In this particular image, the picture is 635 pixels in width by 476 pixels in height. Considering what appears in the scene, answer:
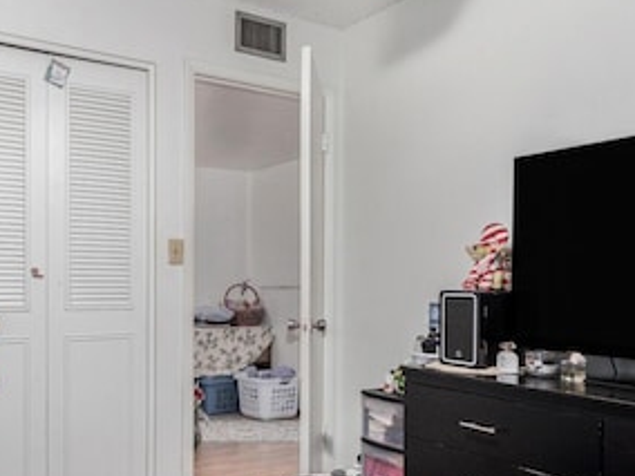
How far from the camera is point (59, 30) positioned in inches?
109

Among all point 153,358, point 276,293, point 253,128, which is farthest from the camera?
point 276,293

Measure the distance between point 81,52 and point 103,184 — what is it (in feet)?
1.95

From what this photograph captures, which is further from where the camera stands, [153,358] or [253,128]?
[253,128]

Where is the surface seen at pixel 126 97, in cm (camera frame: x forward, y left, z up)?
(299, 91, 66)

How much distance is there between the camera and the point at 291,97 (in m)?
3.60

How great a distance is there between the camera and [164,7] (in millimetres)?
3107

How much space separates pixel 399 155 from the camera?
11.1 ft

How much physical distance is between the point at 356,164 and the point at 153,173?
1155mm

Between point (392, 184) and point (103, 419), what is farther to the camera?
point (392, 184)

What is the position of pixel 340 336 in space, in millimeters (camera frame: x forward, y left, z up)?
(3651, -112, -553)

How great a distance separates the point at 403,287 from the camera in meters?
3.30

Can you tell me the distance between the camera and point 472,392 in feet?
7.95

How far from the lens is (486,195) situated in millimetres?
2967

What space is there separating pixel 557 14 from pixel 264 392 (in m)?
3.23

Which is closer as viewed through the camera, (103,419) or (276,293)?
(103,419)

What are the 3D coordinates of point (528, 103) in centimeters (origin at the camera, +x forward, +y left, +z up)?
(285, -84, 54)

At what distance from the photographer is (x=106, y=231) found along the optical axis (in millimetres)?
2895

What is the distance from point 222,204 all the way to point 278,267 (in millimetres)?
882

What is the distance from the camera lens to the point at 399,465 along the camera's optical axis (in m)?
2.80

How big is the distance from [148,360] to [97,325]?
12.2 inches

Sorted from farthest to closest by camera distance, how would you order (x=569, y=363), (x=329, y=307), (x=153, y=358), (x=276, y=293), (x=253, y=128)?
(x=276, y=293), (x=253, y=128), (x=329, y=307), (x=153, y=358), (x=569, y=363)

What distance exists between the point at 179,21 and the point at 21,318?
5.29 feet
